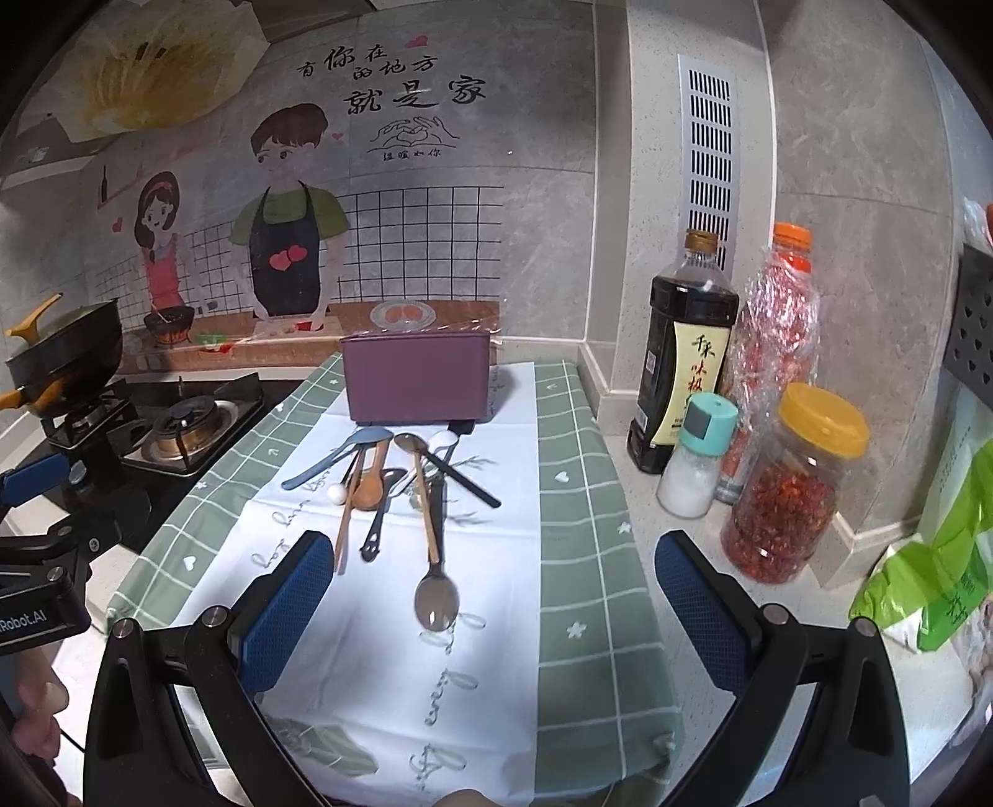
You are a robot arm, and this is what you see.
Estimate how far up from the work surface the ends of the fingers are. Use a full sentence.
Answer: To bring its tips level with the work surface, the hand must descend 0.152 m.
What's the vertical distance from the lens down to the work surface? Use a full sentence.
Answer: The camera is 0.247 m above the work surface.
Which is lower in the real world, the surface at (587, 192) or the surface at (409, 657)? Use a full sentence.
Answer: Of the surface at (587, 192) and the surface at (409, 657), the surface at (409, 657) is lower.
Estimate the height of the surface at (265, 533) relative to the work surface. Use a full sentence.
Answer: Relative to the work surface, the height of the surface at (265, 533) is 0.000 m.
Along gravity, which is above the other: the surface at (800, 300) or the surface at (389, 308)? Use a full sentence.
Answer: Of the surface at (800, 300) and the surface at (389, 308), the surface at (800, 300) is higher.
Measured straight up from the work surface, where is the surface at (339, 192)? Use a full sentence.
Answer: The surface at (339, 192) is 0.320 m above the work surface.
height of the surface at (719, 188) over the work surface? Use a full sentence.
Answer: Measured up from the work surface, the surface at (719, 188) is at 0.328 m.
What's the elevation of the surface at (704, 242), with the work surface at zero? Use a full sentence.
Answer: Relative to the work surface, the height of the surface at (704, 242) is 0.255 m.
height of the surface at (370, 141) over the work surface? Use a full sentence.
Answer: The surface at (370, 141) is 0.404 m above the work surface.
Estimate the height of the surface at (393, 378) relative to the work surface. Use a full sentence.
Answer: Measured up from the work surface, the surface at (393, 378) is at 0.069 m.
